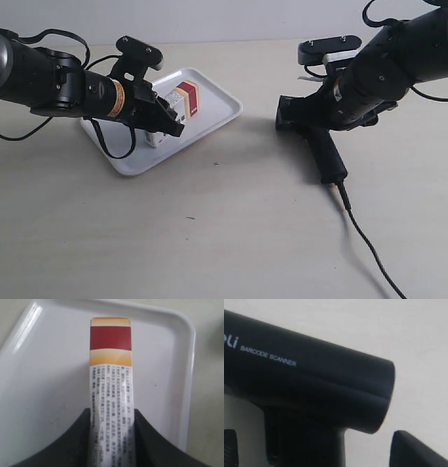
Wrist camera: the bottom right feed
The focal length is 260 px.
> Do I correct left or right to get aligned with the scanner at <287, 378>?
Left.
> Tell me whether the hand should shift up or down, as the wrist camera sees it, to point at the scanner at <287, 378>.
Up.
